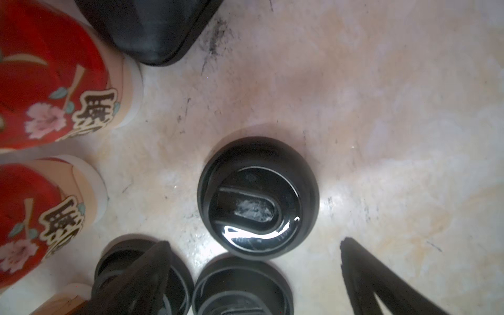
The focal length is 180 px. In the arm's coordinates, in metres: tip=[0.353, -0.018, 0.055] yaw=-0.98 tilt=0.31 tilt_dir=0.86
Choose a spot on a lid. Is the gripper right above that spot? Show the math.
Lid: at (258, 189)
Spot straight below the gripper: (258, 226)
Offset right in the image ≈ -0.001 m
Offset up in the image ≈ 0.026 m
Image right, in the arm's axes = (cos(yaw), sin(yaw)) = (cos(-0.98), sin(-0.98)) = (0.557, -0.830)
Image up, in the arm's axes = (-sin(yaw), cos(yaw)) = (0.830, 0.557)
Move = offset right × image right + offset up × image up = -0.001 × (0.557, -0.830) + 0.026 × (0.830, 0.557) = (0.021, 0.015) m
New position = tip + move = (0.353, -0.018) + (0.021, 0.015) = (0.374, -0.003) m
Length of the move = √(0.021² + 0.015²) = 0.026 m
Lined up (within 0.02 m)? 0.026 ≥ 0.02, so no
